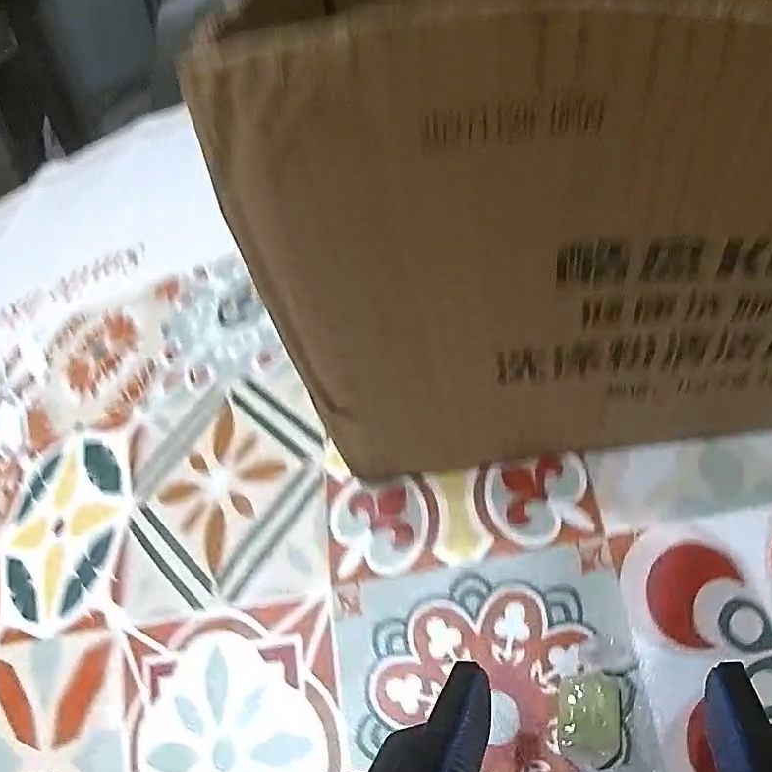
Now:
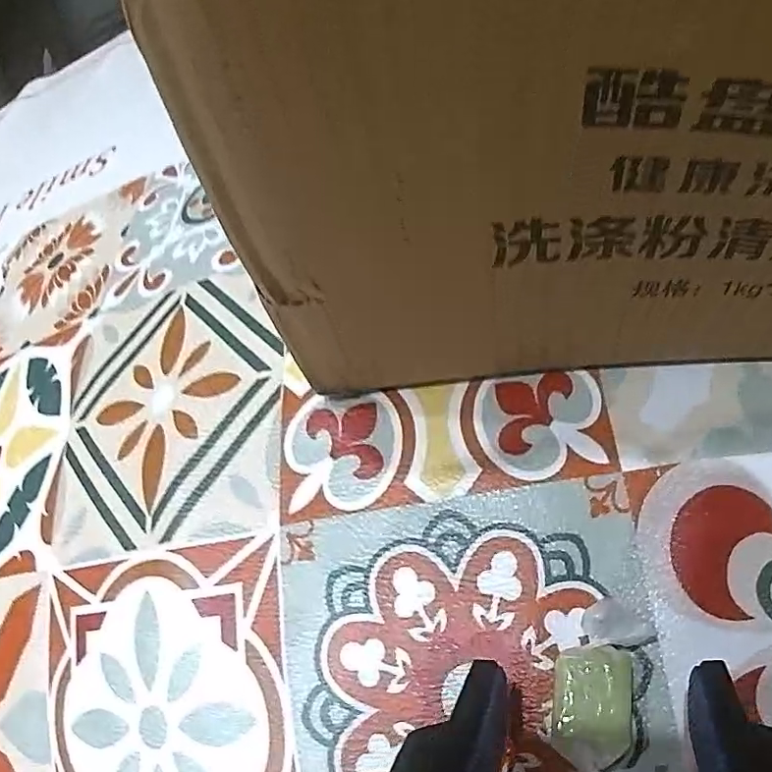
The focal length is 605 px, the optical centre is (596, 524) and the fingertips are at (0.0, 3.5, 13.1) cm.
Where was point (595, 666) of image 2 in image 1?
[590, 689]
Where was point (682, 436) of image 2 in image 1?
[653, 504]
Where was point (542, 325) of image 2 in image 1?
[537, 422]
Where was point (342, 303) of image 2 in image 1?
[378, 411]
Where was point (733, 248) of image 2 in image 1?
[679, 357]
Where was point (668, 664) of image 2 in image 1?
[649, 686]
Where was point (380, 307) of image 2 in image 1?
[409, 415]
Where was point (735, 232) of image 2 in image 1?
[679, 345]
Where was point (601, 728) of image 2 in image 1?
[597, 738]
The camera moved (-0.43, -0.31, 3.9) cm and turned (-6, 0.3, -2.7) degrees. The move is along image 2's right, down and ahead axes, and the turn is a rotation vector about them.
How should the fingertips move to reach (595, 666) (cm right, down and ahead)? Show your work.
Same point in image 1: (590, 689)
Lens distortion: small
Without the rotation = (590, 689) rotated by (6, -0.3, 2.7) degrees = (581, 622)
Disparity in y = 622 - 666 = -44 px
Pixels from centre = 622 - 524 = 98 px
Depth = (focal length * move down - pixels from centre * move ahead) / disparity = (605 * (-0.31) - 98 * 3.9) / (-44) = (-187.55 - 382.2) / (-44) = -569.75 / (-44) = 12.9 cm
Right of the camera = (x - centre x) * depth / focal length = (595 - 596) * 12.9 / 605 = 0.0 cm
Down from the camera = (y - centre y) * depth / focal length = (666 - 524) * 12.9 / 605 = 3.0 cm
Offset = (right, down, depth) - fingertips = (0.0, 3.0, 12.9) - (0.0, 3.5, 13.1) = (0.0, -0.5, -0.2) cm
If I closed now, would that point be between the fingertips? yes
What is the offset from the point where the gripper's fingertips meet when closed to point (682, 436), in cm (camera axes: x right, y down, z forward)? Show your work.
Same point in image 1: (653, 504)
Lens distortion: small
Without the rotation = (653, 504) rotated by (6, -0.3, 2.7) degrees = (653, 443)
Disparity in x = 653 - 682 = -29 px
Pixels from centre = 653 - 596 = 57 px
Depth = (focal length * move right - pixels from centre * move ahead) / disparity = (605 * (-0.43) - 57 * 3.9) / (-29) = (-260.15 - 222.3) / (-29) = -482.45 / (-29) = 16.6 cm
Right of the camera = (x - centre x) * depth / focal length = (682 - 596) * 16.6 / 605 = 2.4 cm
Down from the camera = (y - centre y) * depth / focal length = (436 - 524) * 16.6 / 605 = -2.4 cm
Offset = (right, down, depth) - fingertips = (2.4, -2.4, 16.6) - (0.0, 3.5, 13.1) = (2.4, -5.9, 3.5) cm
If I closed now, would that point be between the fingertips? no
